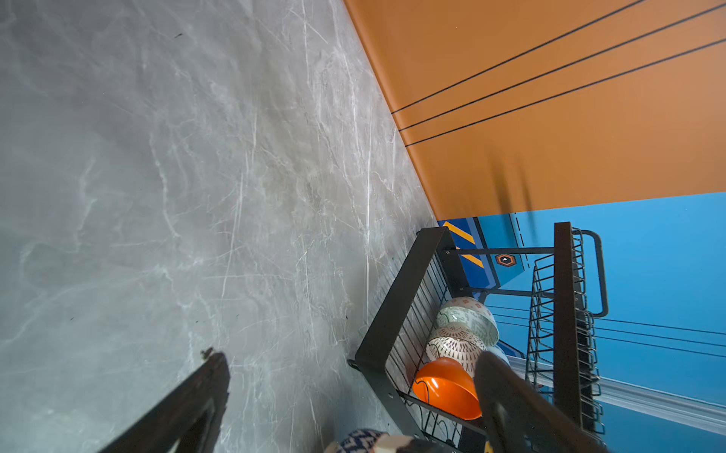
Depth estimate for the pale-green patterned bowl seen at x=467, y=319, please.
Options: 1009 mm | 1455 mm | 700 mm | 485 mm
485 mm
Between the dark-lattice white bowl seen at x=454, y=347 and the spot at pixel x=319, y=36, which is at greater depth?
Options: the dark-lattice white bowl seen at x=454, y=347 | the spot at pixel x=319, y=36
the dark-lattice white bowl seen at x=454, y=347
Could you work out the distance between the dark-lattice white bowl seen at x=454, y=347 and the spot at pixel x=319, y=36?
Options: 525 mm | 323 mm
525 mm
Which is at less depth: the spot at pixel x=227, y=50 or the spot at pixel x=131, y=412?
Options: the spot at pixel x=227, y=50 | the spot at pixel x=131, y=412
the spot at pixel x=131, y=412
